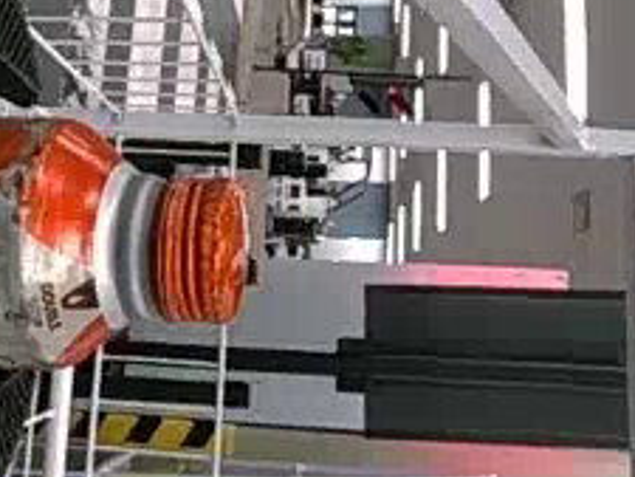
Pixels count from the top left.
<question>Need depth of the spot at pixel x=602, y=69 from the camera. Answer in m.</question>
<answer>3.78 metres.</answer>
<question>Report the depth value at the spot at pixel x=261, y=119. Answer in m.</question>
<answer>0.38 metres.</answer>
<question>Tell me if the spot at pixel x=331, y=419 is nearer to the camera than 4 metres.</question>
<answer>Yes.</answer>
